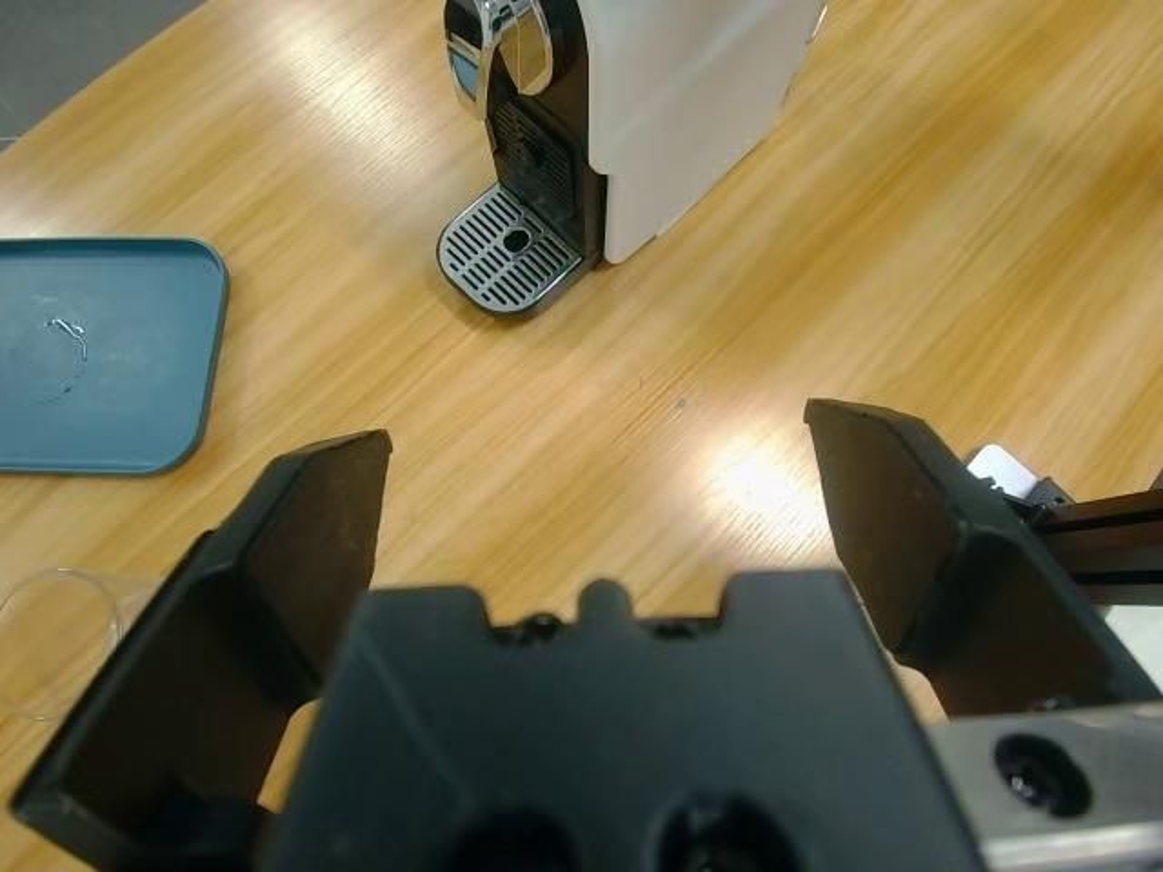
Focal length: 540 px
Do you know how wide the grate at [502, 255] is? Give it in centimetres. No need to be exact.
approx. 8 cm
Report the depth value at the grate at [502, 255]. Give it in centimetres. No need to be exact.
approx. 37 cm
